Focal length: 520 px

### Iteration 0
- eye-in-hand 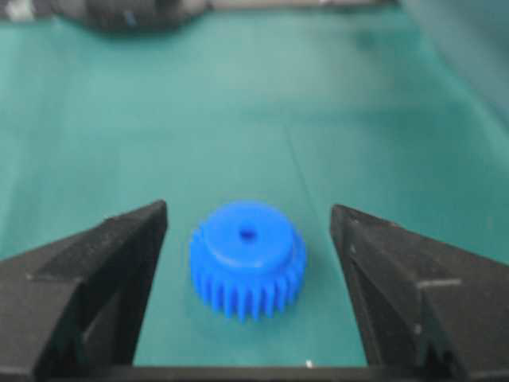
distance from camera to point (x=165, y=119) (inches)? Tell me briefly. I'd estimate 19.9 in.
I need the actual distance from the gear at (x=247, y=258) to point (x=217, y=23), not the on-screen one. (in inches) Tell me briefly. Around 16.5 in.
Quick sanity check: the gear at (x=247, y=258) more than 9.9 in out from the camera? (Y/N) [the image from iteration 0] Y.
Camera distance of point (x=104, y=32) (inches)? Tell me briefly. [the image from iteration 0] 24.1 in, roughly.

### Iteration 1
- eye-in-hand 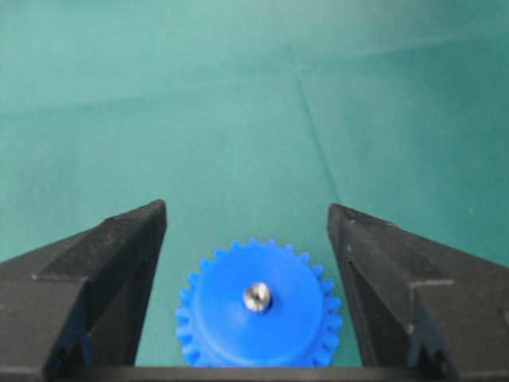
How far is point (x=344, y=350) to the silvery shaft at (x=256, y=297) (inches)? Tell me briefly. It's about 2.6 in.
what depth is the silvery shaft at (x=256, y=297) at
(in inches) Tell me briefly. That's 9.1 in.
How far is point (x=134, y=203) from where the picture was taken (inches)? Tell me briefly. Estimated at 12.4 in.
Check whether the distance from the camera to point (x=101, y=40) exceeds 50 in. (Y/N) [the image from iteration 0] N.
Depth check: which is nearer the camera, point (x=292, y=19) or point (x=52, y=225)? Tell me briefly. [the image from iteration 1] Closer: point (x=52, y=225)
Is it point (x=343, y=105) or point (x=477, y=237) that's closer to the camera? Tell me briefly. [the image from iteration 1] Point (x=477, y=237).
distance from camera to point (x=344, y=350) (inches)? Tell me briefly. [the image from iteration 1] 10.4 in, roughly.
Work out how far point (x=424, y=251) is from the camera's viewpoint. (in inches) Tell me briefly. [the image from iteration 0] Its depth is about 4.4 in.
